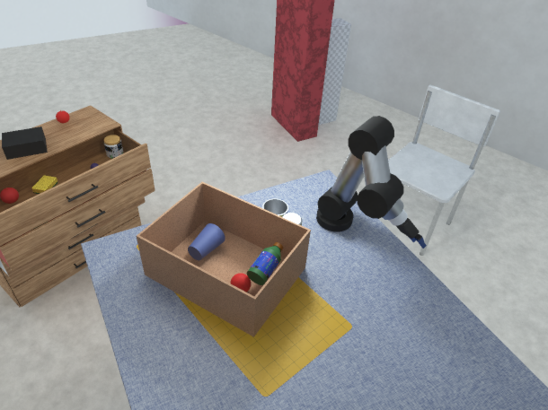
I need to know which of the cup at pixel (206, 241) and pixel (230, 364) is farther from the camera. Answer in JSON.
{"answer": "cup at pixel (206, 241)"}

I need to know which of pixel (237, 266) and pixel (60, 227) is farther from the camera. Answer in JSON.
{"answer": "pixel (60, 227)"}

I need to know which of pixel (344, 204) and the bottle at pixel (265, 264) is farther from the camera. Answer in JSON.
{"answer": "pixel (344, 204)"}

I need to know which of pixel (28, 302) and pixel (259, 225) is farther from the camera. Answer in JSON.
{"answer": "pixel (28, 302)"}

